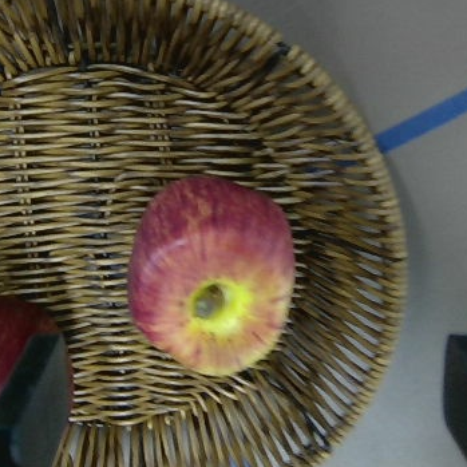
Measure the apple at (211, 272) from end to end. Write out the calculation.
Real span ≈ 7.5 cm
Opposite edges: (191, 368), (231, 181)
Apparent span = √((231 − 191)² + (368 − 181)²) = 191 px
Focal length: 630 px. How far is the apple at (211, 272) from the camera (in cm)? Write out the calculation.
Depth = focal length × real span ÷ apparent span = 630 × 7.5 ÷ 191 = 24.7 cm
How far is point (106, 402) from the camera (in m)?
0.317
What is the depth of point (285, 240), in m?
0.241
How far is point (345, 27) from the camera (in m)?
0.279
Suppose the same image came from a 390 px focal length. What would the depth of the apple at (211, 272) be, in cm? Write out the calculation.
Depth = focal length × real span ÷ apparent span = 390 × 7.5 ÷ 191 = 15.3 cm
